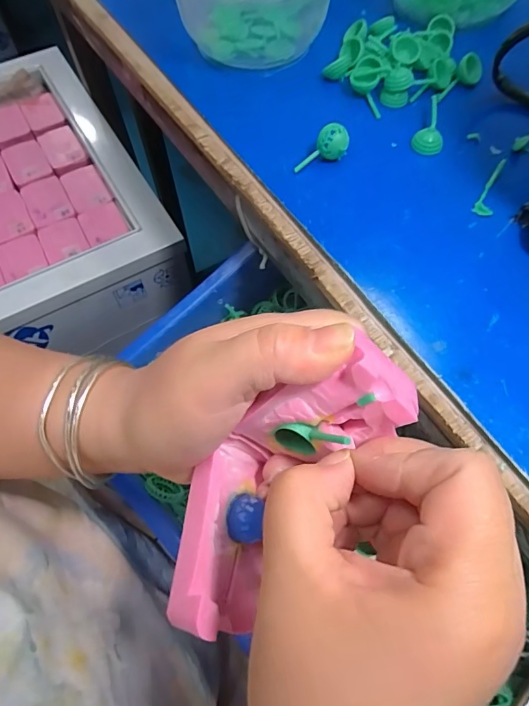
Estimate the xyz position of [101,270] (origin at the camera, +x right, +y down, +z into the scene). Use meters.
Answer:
(-0.163, -0.083, 0.447)

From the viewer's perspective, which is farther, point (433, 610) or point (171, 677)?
point (171, 677)

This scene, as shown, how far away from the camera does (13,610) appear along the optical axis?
0.190 meters

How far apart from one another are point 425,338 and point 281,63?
245 millimetres

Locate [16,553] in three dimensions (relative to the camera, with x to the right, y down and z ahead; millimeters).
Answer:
(-124, 100, 224)

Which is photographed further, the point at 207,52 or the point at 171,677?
the point at 207,52

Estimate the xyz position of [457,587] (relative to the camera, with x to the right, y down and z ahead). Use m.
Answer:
(0.047, 0.057, 0.109)

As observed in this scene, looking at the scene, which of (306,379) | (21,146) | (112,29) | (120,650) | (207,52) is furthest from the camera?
(21,146)

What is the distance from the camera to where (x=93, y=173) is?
534 mm

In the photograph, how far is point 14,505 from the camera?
0.868 feet

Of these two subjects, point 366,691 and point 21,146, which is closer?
point 366,691

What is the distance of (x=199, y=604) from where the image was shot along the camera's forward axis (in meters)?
0.157

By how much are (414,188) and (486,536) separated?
0.226 m

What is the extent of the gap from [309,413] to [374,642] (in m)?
0.072

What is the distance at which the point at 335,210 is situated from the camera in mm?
273

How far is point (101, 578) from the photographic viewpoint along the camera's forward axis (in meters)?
0.273

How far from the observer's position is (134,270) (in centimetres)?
46.2

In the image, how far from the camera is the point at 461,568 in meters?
0.110

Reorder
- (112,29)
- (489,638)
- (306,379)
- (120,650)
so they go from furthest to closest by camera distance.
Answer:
1. (112,29)
2. (120,650)
3. (306,379)
4. (489,638)

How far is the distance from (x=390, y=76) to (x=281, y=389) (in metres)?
0.262

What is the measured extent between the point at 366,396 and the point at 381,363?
0.54 inches

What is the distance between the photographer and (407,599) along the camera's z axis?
111mm

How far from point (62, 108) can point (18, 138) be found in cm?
6.9
